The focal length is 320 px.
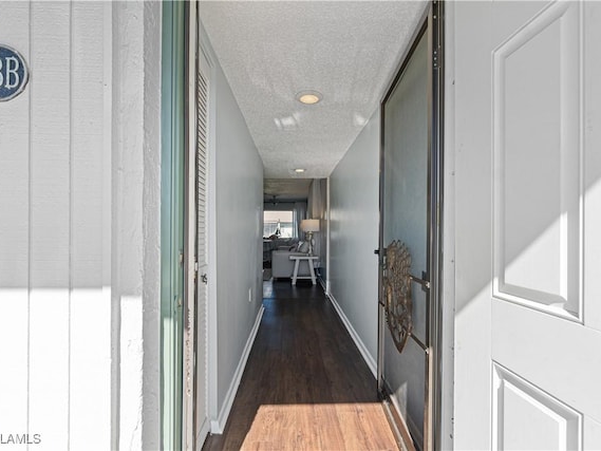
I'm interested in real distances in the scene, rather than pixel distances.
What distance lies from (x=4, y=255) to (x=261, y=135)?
2621mm

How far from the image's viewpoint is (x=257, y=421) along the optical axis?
193cm

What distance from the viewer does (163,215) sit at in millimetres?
911

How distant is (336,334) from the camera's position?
3.57m

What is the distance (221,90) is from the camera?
193cm

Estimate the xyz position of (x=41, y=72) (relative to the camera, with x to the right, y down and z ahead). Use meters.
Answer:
(-0.67, -0.40, 0.84)

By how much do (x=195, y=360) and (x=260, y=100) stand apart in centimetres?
186

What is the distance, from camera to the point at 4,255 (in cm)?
84

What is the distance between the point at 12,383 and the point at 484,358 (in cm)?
127

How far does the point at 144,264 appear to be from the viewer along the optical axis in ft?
2.83

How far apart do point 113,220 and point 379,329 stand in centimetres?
190

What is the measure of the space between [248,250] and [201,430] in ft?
5.45

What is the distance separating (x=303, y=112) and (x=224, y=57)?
96cm

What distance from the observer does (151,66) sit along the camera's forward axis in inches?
34.7

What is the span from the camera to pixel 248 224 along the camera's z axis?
314cm

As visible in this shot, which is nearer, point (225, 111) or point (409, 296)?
point (409, 296)

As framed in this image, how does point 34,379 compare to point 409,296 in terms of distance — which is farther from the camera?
point 409,296

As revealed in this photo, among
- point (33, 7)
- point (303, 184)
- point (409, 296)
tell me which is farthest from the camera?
point (303, 184)

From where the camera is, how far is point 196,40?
3.68ft

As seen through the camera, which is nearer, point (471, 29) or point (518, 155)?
point (518, 155)

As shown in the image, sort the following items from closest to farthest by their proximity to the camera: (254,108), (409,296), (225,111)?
(409,296), (225,111), (254,108)

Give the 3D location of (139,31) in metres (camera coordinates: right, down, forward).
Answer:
(-0.43, -0.52, 0.86)

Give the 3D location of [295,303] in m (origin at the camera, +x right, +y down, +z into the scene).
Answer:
(-0.08, 1.23, 5.01)
